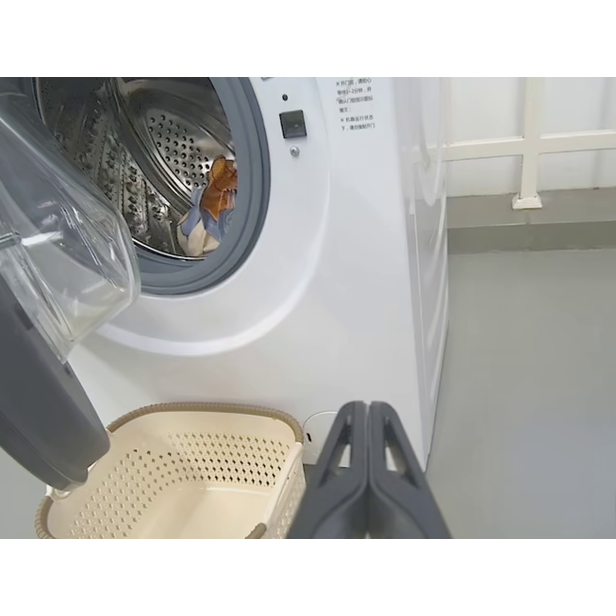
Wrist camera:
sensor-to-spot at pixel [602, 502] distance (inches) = 19.9
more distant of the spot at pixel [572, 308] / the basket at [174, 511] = spot at pixel [572, 308]
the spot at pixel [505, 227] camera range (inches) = 43.3
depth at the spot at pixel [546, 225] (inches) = 42.6
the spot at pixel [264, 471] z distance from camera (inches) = 24.2
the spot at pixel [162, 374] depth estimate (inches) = 24.1
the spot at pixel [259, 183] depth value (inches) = 17.7
